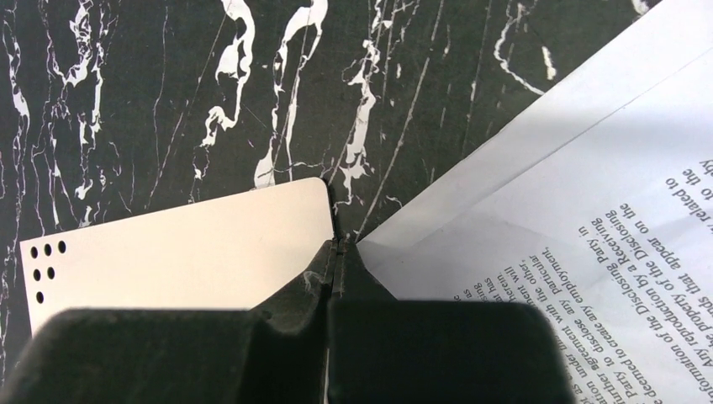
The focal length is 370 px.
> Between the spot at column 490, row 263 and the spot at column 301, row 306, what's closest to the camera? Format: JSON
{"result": "spot at column 301, row 306"}
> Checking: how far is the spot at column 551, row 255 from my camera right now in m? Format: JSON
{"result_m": 0.120}
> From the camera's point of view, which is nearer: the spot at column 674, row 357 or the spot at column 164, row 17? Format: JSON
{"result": "spot at column 674, row 357"}
